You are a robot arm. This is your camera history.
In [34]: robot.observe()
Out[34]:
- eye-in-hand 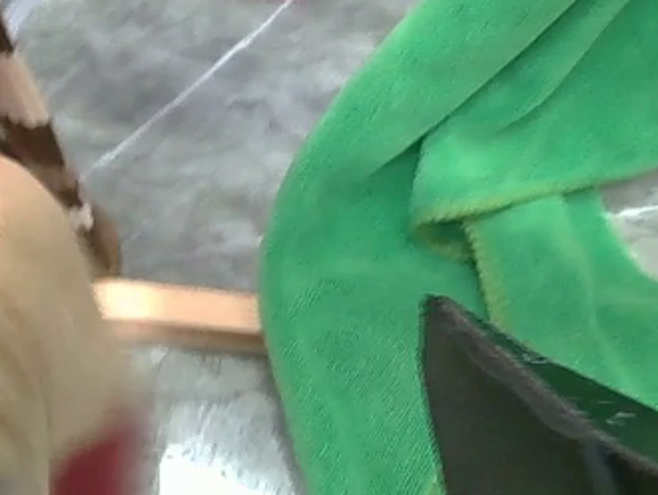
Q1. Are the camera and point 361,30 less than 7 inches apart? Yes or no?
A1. No.

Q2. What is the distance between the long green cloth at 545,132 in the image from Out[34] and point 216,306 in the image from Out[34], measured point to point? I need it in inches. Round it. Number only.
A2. 5

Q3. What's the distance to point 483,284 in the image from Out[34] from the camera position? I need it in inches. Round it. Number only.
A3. 10

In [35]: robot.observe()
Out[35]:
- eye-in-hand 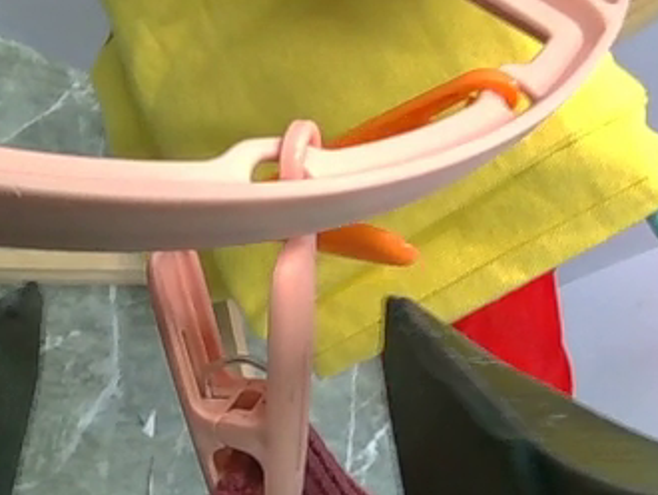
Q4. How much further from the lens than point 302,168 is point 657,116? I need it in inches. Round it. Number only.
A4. 26

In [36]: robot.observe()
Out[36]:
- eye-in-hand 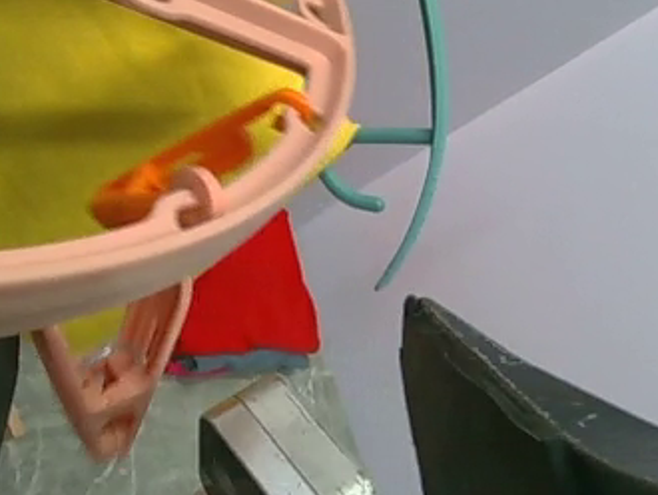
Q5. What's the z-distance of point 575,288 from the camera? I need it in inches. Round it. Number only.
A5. 36

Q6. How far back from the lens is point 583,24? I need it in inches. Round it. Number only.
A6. 36

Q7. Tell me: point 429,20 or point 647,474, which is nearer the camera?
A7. point 647,474

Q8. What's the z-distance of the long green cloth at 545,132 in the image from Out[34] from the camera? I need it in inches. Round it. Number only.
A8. 11

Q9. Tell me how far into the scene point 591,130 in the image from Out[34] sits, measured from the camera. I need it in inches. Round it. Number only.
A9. 11

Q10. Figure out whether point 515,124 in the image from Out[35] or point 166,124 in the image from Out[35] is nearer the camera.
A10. point 515,124 in the image from Out[35]

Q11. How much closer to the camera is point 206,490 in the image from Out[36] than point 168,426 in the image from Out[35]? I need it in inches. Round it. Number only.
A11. 14

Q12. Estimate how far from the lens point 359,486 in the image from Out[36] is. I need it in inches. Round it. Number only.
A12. 7

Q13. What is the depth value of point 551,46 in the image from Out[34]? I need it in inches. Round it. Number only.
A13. 10

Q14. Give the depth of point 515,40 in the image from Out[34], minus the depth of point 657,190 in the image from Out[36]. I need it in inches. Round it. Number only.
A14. -26

